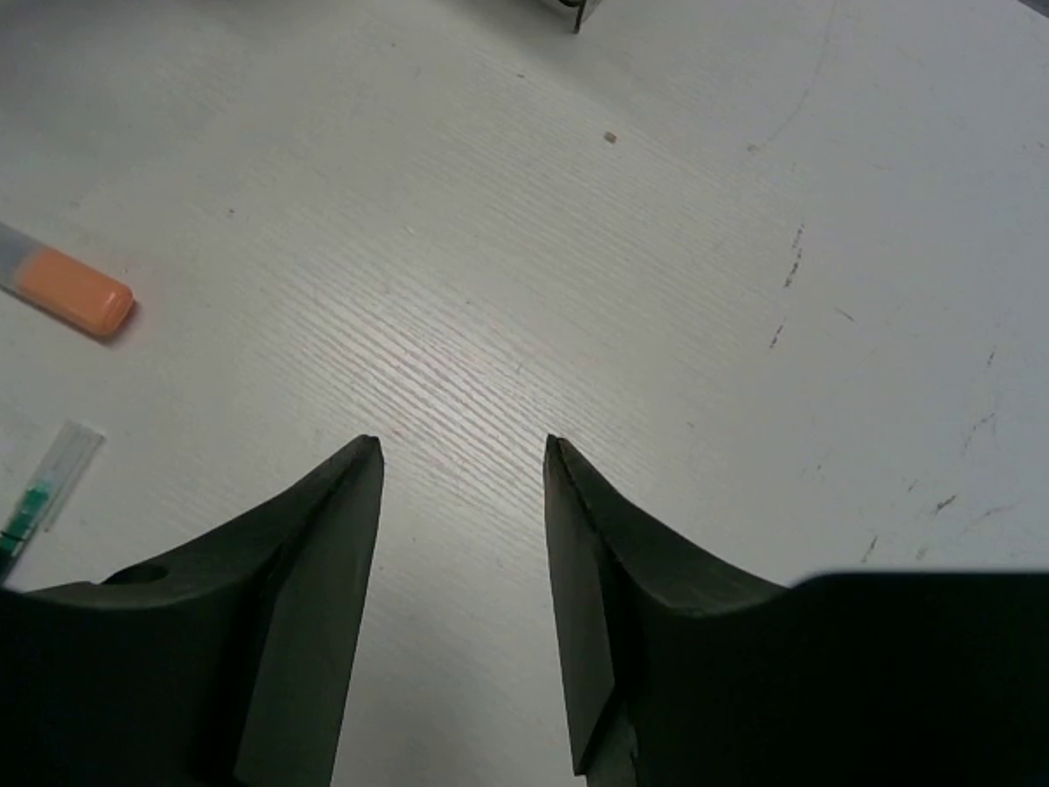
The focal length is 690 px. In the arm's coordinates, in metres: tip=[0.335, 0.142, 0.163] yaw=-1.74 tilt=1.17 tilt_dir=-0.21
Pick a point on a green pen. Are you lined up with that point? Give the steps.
Green pen: pixel (28, 508)
Spot straight below the gripper: (448, 515)
Gap right in the picture ≈ -0.168 m
Gap up in the picture ≈ 0.000 m
Picture right, in the arm's axes = (cos(yaw), sin(yaw)) = (cos(-1.74), sin(-1.74)) = (-0.168, -0.986)
Picture up, in the arm's axes = (-sin(yaw), cos(yaw)) = (0.986, -0.168)
Move = gap right × picture right + gap up × picture up = -0.168 × (-0.168, -0.986) + 0.000 × (0.986, -0.168) = (0.028, 0.166) m
Target = tip + move = (0.335, 0.142) + (0.028, 0.166) = (0.363, 0.308) m
Distance to move = √(0.028² + 0.166²) = 0.168 m
Lined up (within 0.02 m)? 0.168 ≥ 0.02, so no
